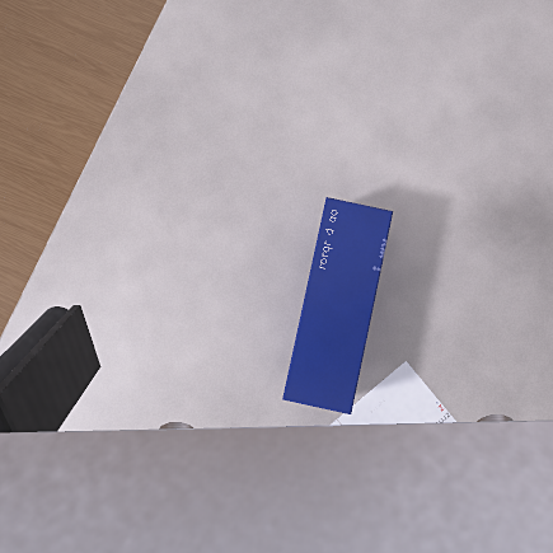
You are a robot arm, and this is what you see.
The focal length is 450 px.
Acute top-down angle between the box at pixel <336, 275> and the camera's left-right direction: 78°
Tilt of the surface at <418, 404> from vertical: 90°
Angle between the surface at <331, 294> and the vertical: 90°
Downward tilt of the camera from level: 84°
